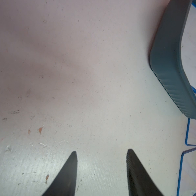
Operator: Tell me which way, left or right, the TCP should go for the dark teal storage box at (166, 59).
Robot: right
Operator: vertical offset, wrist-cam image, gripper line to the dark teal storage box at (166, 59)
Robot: 2.0 in up
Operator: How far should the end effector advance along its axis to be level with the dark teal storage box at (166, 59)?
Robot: approx. 6.6 in
